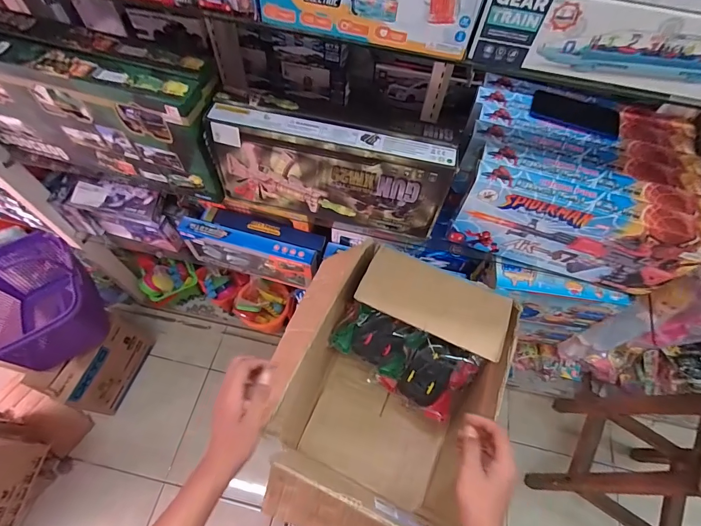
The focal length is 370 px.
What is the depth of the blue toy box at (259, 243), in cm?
101.5
